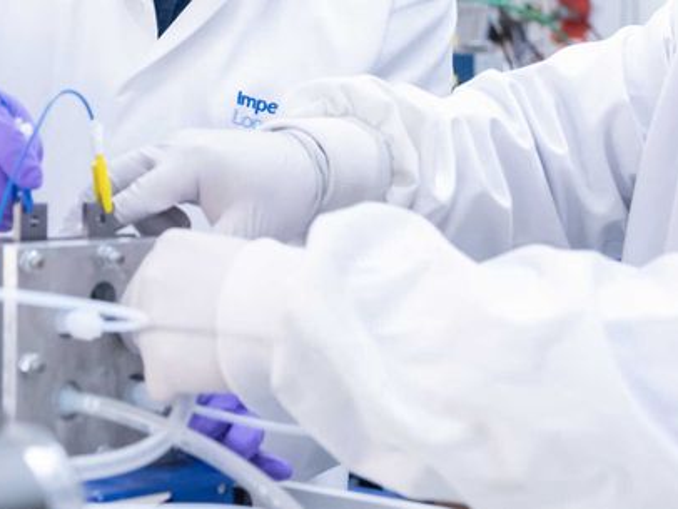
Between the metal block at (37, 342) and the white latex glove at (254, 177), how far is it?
Around 0.38 metres, point to point.
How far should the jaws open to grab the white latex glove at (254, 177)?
About 0.08 metres across.
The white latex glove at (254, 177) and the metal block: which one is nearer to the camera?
Closer: the metal block
